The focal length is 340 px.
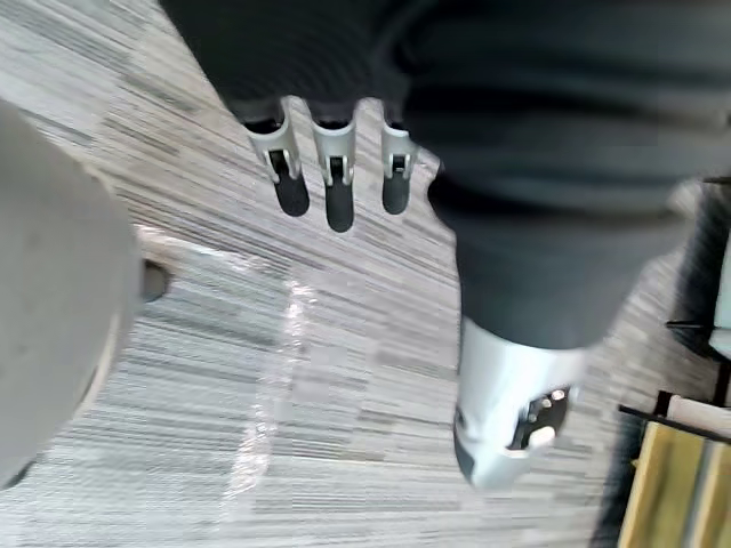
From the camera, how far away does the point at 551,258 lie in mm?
63

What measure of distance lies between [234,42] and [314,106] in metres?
0.03

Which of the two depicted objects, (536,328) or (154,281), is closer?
(536,328)

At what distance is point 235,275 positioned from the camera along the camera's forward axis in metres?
0.56

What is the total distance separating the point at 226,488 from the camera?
577 millimetres

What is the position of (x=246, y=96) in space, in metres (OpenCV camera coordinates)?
(-0.034, -0.049, 0.091)

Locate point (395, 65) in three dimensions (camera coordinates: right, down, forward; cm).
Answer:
(0.4, -4.1, 6.6)

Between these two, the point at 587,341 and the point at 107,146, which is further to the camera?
the point at 107,146

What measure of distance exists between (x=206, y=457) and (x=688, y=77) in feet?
2.21

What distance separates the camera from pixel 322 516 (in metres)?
0.68

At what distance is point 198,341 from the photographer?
1.769 feet

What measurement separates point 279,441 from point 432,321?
0.40 meters

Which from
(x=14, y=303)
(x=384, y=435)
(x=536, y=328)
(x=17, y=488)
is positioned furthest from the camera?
(x=384, y=435)

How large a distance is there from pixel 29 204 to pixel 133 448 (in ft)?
1.66

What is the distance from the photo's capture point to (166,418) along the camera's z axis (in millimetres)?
522

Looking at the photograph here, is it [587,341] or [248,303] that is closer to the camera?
[587,341]

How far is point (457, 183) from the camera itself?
0.07 metres

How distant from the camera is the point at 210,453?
55.9 centimetres

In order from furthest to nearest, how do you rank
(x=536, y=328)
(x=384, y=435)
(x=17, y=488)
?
1. (x=384, y=435)
2. (x=17, y=488)
3. (x=536, y=328)

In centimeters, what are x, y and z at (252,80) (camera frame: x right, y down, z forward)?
(-3.0, -4.9, 8.4)

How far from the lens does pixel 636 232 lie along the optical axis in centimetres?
5.8

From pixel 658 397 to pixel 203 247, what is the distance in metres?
1.84
